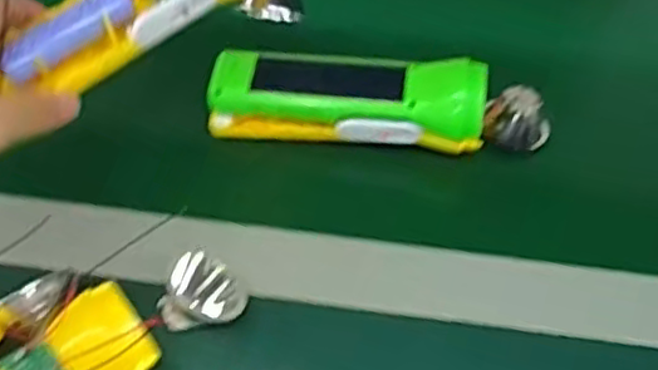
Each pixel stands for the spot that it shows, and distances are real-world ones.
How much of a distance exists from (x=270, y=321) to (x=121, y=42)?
158mm

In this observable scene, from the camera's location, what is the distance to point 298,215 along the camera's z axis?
58.9 centimetres

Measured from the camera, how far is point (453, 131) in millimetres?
455

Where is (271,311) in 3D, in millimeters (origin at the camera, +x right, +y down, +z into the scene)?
(-29, 66, 414)

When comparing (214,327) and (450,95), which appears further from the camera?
(450,95)

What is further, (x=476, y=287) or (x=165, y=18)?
(x=476, y=287)

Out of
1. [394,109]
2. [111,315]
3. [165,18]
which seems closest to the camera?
[165,18]

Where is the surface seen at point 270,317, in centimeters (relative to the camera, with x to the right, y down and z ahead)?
(-3.0, 6.9, 41.3)

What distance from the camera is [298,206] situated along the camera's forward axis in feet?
1.922

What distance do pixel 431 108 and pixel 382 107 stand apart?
2.9 cm

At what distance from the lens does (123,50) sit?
37.0 centimetres

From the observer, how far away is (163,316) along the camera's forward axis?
41.1 cm

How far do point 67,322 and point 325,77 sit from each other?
210mm

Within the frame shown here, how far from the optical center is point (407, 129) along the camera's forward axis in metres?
0.464

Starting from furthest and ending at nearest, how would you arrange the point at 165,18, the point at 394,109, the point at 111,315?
1. the point at 394,109
2. the point at 111,315
3. the point at 165,18

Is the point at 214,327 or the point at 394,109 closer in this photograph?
the point at 214,327

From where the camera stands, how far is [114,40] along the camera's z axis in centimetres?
37.1

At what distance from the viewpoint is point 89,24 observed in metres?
0.363

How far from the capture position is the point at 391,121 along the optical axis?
466 millimetres

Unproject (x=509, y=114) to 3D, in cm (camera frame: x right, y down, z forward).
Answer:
(11.2, -4.4, 48.6)

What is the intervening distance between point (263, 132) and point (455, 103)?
0.390 feet

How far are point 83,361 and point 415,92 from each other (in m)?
0.229
